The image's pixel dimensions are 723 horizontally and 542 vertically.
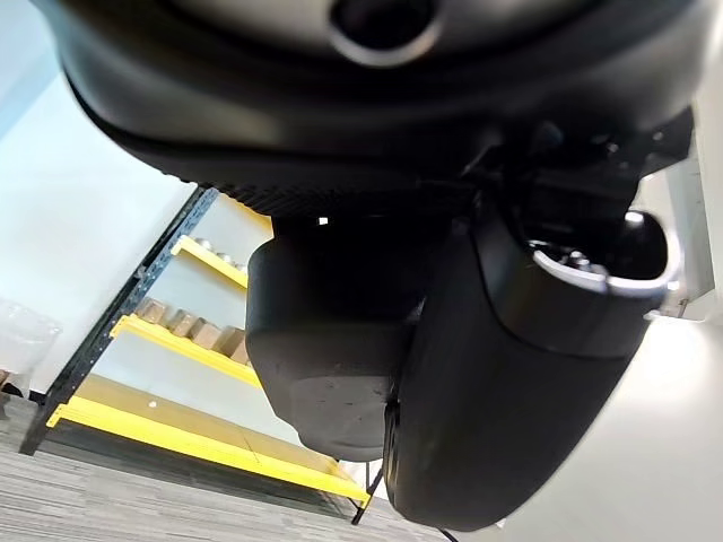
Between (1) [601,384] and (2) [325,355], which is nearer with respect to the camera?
(1) [601,384]

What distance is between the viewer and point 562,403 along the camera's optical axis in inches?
2.55

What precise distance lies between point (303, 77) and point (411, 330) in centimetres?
5.8

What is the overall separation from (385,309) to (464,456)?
3.8 cm

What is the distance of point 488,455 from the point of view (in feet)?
0.25

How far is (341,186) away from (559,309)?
1.67 inches

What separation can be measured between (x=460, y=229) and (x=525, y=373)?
29 mm

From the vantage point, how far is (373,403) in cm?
10.3

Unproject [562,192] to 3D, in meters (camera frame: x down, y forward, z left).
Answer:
(-0.016, 0.057, -0.032)

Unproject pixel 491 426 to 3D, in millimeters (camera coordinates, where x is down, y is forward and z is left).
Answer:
(29, 72, -25)

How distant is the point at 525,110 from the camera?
0.05m

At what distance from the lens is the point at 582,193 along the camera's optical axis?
2.24 inches

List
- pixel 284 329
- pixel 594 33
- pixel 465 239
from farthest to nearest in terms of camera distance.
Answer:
pixel 284 329, pixel 465 239, pixel 594 33

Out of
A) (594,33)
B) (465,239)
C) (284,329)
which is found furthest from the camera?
(284,329)

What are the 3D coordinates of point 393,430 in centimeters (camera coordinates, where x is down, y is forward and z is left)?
(4.1, 9.7, -0.6)

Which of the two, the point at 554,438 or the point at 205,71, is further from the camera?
the point at 554,438

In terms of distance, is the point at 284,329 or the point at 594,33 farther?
the point at 284,329

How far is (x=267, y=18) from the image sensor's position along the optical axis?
0.04 meters

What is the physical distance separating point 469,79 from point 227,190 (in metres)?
0.05

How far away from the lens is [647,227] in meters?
0.06

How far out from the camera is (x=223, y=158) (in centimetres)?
5.7

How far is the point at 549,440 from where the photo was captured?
0.07 meters
